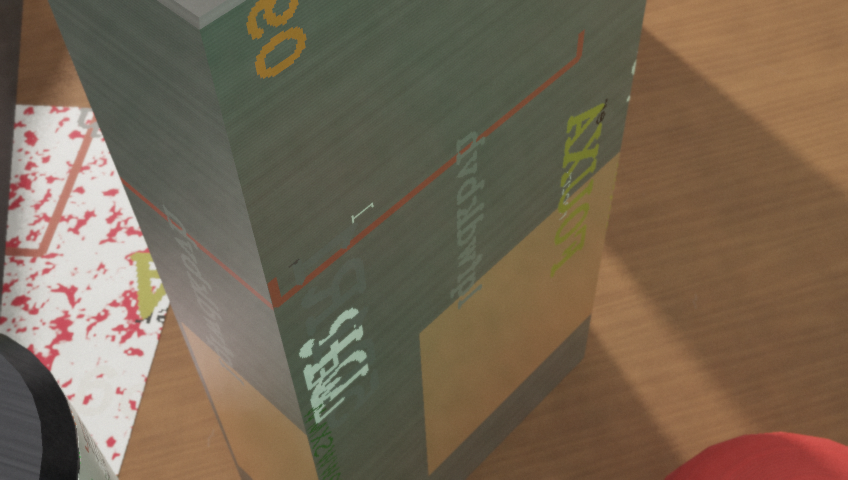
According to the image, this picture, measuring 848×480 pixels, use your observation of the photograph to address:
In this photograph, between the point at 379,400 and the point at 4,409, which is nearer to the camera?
the point at 4,409

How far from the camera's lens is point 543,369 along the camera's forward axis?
27.5 cm

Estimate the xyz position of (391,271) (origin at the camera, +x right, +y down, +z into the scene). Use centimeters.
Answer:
(-0.6, 0.5, 17.7)

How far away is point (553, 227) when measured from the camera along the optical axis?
0.224 meters

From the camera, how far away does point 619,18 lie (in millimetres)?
191

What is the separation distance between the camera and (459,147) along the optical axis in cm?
17.1

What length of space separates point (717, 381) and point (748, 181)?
0.262ft

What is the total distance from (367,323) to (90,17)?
7.3 centimetres

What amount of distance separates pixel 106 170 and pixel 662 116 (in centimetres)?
19.6

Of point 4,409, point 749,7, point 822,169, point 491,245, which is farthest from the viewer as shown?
point 749,7

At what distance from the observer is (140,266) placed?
32.5 cm

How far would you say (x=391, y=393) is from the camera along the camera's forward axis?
20.6 cm

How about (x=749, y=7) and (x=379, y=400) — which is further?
(x=749, y=7)

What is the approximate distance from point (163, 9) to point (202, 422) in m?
0.195

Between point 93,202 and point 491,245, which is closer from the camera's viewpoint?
point 491,245

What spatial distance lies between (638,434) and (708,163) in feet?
0.353

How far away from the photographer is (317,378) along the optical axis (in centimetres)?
17.8

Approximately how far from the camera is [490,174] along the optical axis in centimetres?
18.6

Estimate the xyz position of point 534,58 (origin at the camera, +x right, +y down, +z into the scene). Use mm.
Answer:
(19, -31, 174)

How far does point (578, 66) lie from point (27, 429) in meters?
0.113

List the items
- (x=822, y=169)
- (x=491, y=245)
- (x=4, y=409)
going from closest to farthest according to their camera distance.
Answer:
1. (x=4, y=409)
2. (x=491, y=245)
3. (x=822, y=169)

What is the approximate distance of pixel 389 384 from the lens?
20.3cm

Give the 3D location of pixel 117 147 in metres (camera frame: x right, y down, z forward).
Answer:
(-0.049, -0.015, 0.162)
